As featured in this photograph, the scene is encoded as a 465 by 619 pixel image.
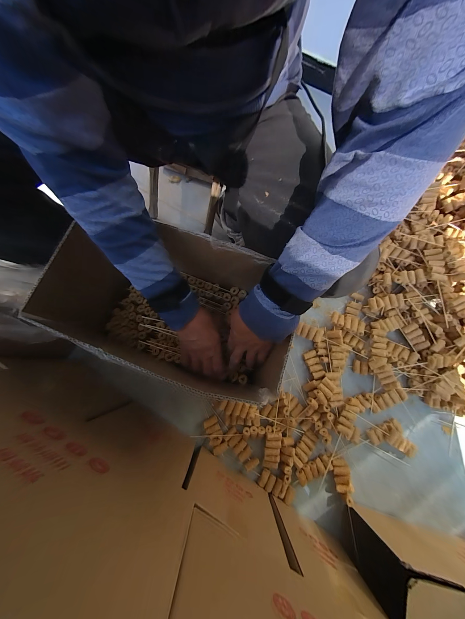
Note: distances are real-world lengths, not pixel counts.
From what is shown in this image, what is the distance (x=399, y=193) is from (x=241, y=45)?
0.241 m

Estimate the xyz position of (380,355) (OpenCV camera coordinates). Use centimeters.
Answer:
(39.3, 12.2, 58.3)

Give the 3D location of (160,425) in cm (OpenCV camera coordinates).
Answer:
(-17.3, 27.9, 53.1)

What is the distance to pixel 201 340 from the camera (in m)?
0.389

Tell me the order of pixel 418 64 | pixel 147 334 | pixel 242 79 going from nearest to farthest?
1. pixel 418 64
2. pixel 242 79
3. pixel 147 334

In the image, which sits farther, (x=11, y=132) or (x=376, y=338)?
(x=376, y=338)

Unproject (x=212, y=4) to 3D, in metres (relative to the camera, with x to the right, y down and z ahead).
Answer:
(-0.016, -0.250, 0.180)

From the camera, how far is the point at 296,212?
329 millimetres

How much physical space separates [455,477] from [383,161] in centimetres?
80.8

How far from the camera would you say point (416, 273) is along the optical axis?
0.610 meters

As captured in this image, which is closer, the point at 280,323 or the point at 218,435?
the point at 280,323

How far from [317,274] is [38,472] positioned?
35.4 cm

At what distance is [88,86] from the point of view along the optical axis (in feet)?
0.684

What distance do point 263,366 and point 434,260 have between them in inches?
22.47

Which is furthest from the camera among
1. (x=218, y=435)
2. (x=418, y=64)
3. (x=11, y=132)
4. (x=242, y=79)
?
(x=218, y=435)

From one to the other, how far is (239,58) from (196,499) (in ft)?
2.160

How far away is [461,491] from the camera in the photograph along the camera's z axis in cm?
55.4

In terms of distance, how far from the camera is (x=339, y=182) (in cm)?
20.4

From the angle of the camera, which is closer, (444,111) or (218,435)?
(444,111)

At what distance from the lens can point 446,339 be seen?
1.965 ft

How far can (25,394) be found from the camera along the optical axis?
400mm

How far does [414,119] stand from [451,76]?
25mm

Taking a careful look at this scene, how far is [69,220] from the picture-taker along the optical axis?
47.4 centimetres
